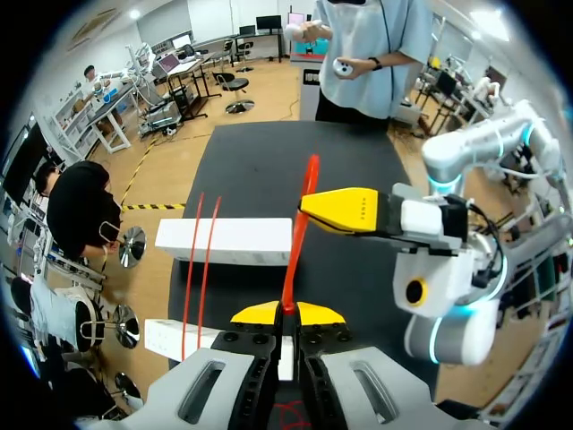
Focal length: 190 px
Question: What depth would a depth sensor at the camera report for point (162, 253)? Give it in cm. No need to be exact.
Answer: 122

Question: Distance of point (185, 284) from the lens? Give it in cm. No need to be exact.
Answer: 38

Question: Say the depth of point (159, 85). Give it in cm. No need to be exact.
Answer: 306

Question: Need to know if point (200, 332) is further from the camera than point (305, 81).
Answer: Nope.

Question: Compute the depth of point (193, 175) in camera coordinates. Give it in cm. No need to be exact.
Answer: 155

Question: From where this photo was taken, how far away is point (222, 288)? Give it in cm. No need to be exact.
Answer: 38

